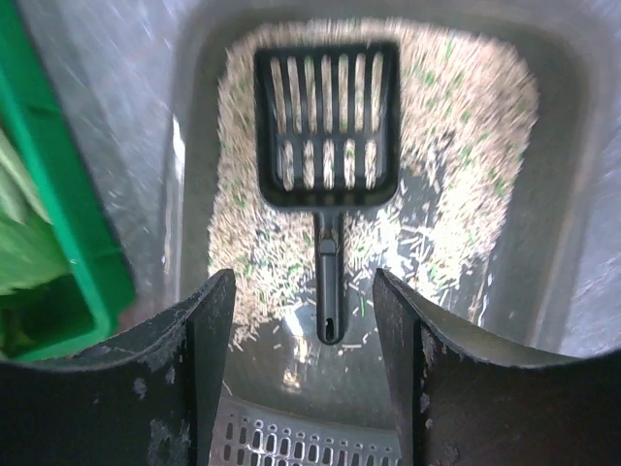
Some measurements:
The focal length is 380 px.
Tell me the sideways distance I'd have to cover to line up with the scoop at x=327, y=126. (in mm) 18 millimeters to the right.
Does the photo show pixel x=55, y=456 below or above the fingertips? Below.
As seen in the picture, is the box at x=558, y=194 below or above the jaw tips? Above.
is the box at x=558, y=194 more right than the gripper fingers Yes.
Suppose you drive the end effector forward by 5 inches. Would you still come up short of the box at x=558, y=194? No.
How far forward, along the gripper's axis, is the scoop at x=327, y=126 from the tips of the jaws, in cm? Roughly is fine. 16 centimeters.
